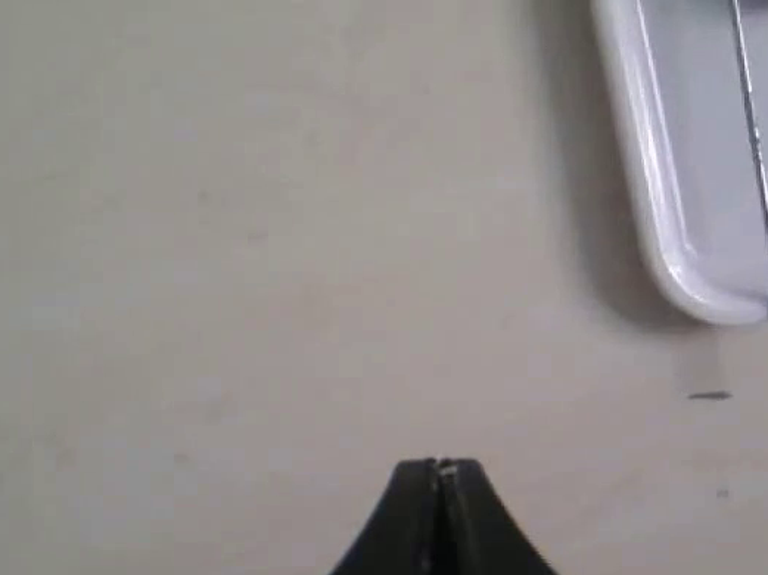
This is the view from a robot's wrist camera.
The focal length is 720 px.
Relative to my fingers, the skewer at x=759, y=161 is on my right.
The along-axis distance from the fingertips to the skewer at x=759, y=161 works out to 12.5 cm.
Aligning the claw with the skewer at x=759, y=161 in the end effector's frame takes 9.9 cm to the right and 3.9 cm up.
